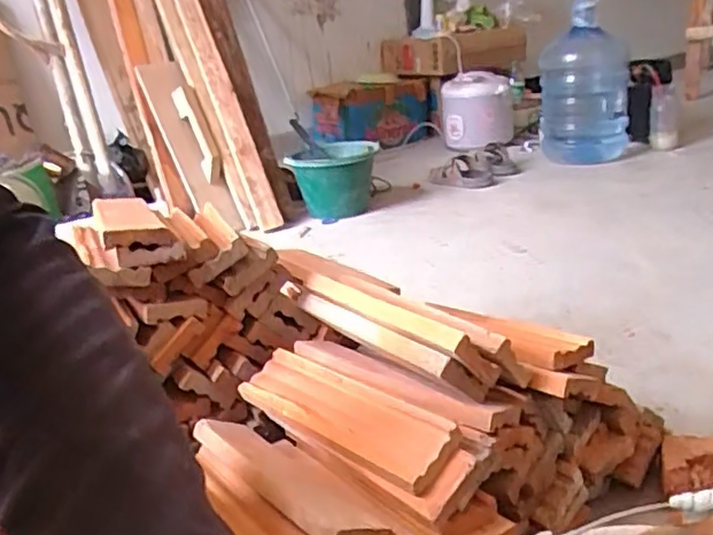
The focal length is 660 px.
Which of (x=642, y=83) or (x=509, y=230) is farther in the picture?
(x=642, y=83)

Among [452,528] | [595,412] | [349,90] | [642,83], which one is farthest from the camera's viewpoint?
[349,90]

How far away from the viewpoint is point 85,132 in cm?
199.8

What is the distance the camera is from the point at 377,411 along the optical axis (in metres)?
0.566

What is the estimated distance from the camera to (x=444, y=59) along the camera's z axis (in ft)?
8.302

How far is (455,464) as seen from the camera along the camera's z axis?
1.664 feet

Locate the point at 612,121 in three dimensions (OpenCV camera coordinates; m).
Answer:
(0.774, -0.443, 2.035)

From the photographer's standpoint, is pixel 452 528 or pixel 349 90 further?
pixel 349 90

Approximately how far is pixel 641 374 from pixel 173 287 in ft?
2.157

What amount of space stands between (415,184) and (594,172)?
0.540 meters

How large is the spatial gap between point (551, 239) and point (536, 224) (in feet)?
0.401

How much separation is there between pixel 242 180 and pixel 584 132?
3.451 feet

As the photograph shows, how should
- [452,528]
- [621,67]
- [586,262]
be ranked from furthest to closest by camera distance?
[621,67], [586,262], [452,528]

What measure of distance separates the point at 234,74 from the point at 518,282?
0.982 m

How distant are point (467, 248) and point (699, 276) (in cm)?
48.9

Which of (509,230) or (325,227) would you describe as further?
(325,227)

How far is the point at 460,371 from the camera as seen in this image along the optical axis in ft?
1.784

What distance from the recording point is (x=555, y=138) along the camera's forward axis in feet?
7.036

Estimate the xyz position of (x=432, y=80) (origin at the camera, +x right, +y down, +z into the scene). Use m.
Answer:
(0.301, -0.741, 2.652)

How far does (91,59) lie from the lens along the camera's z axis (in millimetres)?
2058

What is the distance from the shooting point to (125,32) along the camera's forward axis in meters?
1.802

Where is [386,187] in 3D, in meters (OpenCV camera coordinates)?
(0.094, -0.252, 2.107)

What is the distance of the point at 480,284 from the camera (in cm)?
142.1
